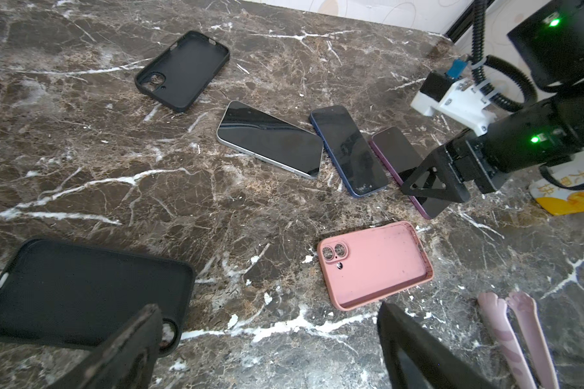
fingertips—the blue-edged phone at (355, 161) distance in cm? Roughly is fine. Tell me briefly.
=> Close to 28 centimetres.
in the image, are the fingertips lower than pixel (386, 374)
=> No.
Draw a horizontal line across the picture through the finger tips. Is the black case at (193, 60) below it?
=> No.
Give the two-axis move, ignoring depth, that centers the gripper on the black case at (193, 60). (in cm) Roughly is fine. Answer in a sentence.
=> Move 11 centimetres to the left and 11 centimetres up to align with the black case at (193, 60).
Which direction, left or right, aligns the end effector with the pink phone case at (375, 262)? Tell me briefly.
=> From what I can see, right.
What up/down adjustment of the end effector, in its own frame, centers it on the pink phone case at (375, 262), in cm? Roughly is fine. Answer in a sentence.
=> In the tool frame, the vertical correction needed to align with the pink phone case at (375, 262) is 10 centimetres down.
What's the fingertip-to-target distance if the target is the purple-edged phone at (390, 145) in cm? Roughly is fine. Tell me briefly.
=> approx 35 centimetres
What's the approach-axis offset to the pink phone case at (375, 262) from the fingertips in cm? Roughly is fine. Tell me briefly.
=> Around 14 centimetres to go.
